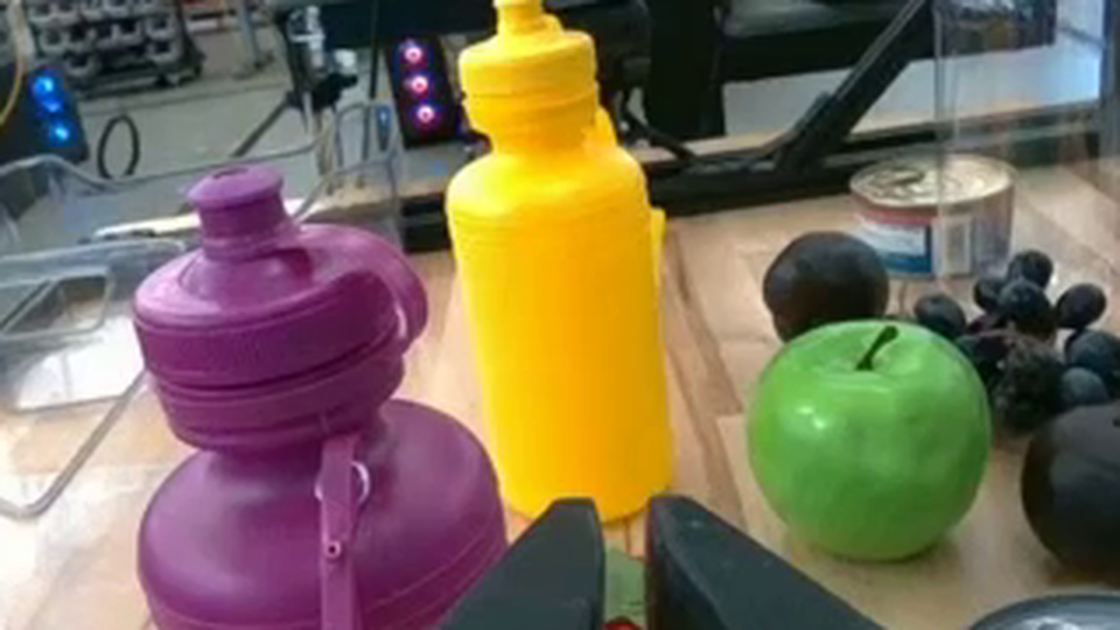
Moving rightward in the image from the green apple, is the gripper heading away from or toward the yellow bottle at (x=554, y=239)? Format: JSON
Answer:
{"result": "away from"}
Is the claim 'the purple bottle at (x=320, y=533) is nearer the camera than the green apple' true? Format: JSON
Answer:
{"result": "yes"}
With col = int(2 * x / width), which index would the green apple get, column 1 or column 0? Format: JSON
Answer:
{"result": "column 1"}
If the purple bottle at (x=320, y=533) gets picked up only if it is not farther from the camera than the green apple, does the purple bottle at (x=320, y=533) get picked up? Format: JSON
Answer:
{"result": "yes"}
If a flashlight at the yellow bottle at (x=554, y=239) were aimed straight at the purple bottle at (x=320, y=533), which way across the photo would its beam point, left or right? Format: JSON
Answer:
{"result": "left"}
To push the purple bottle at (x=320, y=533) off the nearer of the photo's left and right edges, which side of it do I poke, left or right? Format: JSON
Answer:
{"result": "right"}
